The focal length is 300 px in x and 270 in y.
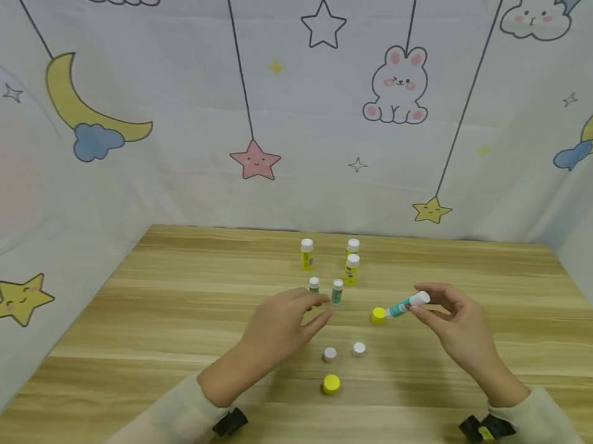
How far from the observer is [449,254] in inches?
26.51

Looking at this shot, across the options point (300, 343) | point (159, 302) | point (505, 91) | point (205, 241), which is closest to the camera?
point (300, 343)

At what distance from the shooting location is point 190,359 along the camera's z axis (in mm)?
507

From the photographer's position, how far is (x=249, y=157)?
65.9 cm

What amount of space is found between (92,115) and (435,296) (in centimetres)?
68.5

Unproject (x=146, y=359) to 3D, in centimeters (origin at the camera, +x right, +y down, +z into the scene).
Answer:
(-23.1, 24.0, 51.1)

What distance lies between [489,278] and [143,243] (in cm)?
78.0

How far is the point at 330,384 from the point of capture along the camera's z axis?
0.458 metres

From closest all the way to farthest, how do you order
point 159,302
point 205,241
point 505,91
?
point 505,91
point 159,302
point 205,241

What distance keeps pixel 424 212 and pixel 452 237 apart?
0.118 m

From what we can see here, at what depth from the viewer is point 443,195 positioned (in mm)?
631

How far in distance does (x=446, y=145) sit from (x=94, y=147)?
0.662m

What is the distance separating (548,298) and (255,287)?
60.1cm

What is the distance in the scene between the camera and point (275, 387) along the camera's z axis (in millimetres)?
483

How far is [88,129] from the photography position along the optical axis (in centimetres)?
60.7

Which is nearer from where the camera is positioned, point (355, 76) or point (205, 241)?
point (355, 76)

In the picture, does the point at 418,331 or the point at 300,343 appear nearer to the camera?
the point at 300,343

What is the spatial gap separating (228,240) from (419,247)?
45.5 cm

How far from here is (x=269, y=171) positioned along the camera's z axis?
2.208 ft

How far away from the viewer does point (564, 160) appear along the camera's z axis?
1.788 feet

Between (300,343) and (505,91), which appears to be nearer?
(300,343)

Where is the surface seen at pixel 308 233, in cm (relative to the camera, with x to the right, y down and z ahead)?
(3.3, 3.3, 76.1)

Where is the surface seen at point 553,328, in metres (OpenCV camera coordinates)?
(0.483, 0.224, 0.510)
